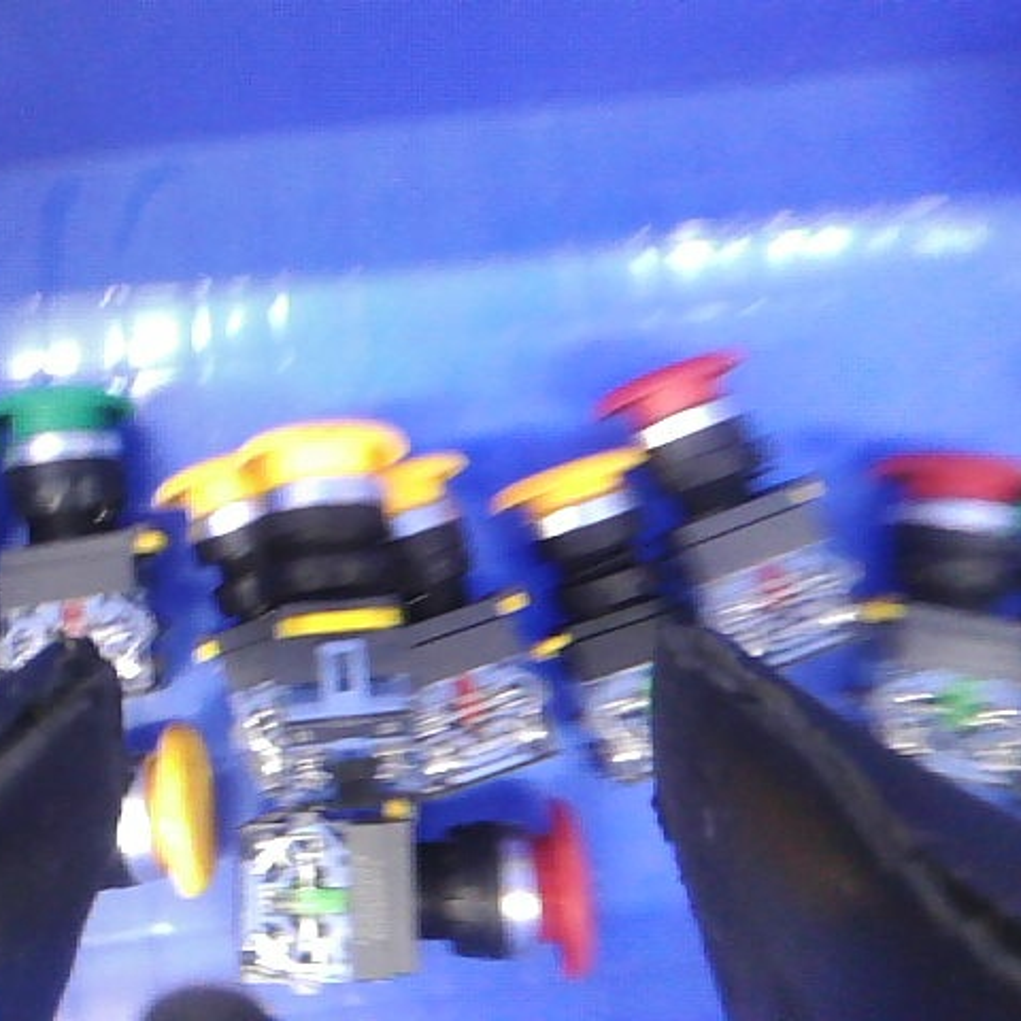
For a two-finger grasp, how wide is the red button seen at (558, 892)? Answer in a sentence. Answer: It's about 0.013 m across.
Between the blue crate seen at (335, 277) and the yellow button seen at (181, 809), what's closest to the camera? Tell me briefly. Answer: The yellow button.
